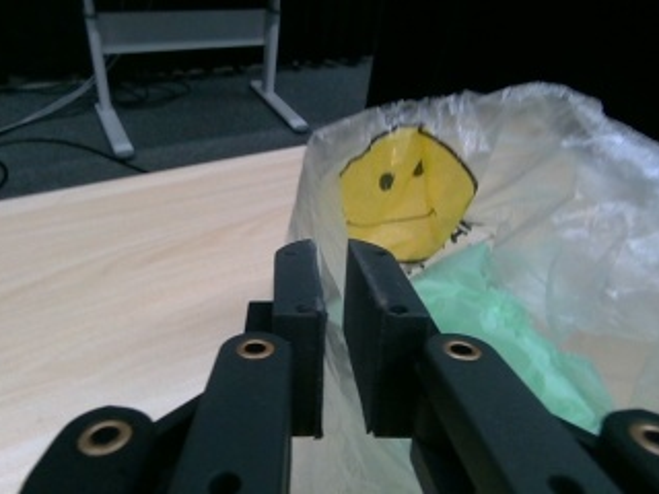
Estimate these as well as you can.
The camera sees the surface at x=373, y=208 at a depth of 0.190m.
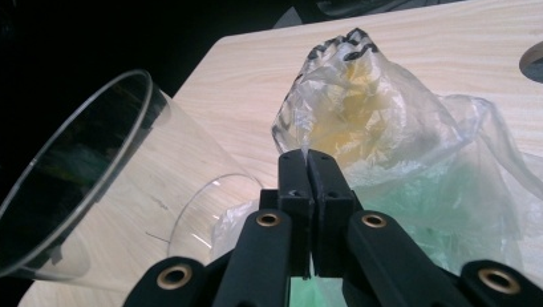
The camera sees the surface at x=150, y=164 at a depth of 0.179m.
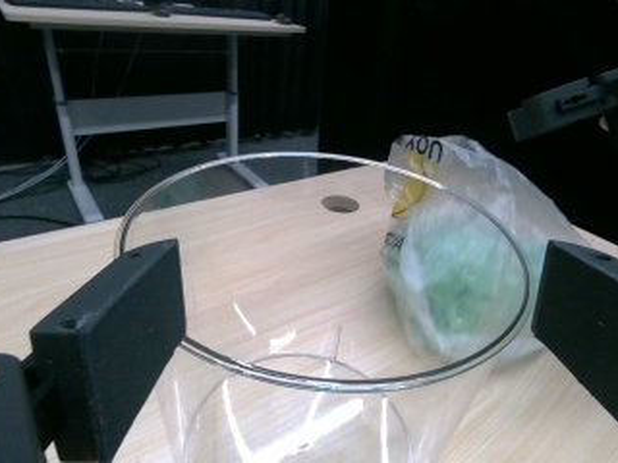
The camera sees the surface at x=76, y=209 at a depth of 1.778m.
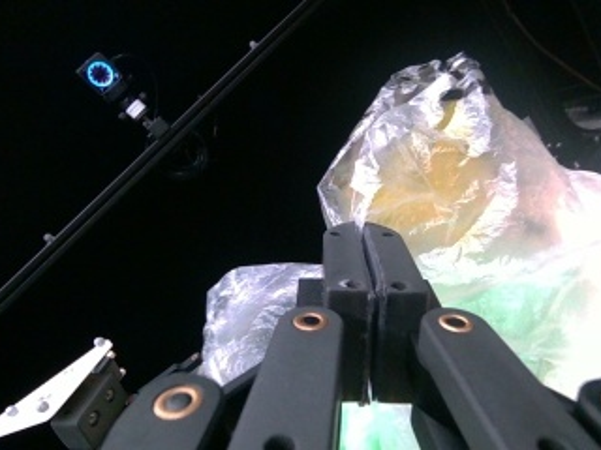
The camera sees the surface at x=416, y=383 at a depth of 0.073m.
